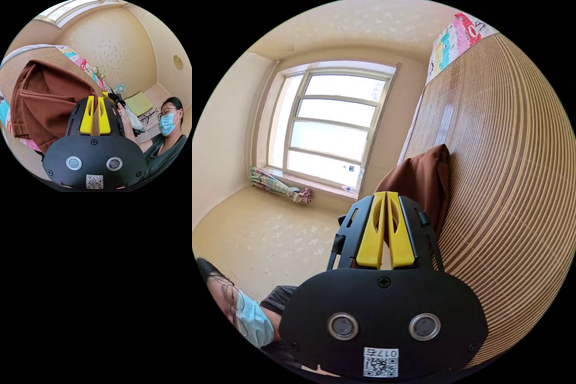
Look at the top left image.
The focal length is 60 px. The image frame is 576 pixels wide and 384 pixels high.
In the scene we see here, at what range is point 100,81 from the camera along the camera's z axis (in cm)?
145.5

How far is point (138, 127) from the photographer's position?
0.72 m

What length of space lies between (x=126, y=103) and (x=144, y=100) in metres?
0.93

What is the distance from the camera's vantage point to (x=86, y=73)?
2.941 feet

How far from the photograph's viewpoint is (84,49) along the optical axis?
1.15 metres

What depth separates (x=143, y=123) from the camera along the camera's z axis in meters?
1.92

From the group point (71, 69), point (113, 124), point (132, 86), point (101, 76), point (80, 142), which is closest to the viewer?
point (80, 142)

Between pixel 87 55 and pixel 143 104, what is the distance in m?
2.94

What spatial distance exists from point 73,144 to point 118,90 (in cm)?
205.1

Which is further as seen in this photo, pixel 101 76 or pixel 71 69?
pixel 101 76

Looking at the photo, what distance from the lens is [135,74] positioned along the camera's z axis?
5.715 ft

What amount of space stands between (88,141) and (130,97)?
10.084ft

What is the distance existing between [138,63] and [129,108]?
1.93 metres

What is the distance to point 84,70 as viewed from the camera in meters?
0.87

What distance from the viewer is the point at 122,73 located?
5.601ft

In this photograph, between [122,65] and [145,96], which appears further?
[145,96]

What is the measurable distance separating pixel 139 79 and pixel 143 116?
1752 mm

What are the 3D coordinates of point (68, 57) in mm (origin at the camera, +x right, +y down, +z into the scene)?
(-439, -608, 670)

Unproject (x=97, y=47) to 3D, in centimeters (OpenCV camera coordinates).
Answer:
(0.6, -134.5, 115.1)

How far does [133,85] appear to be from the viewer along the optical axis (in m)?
2.12

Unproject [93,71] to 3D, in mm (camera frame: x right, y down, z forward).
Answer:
(-102, -654, 1355)

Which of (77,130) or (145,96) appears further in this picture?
(145,96)

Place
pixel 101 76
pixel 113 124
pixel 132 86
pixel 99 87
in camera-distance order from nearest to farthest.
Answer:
pixel 113 124 < pixel 99 87 < pixel 101 76 < pixel 132 86
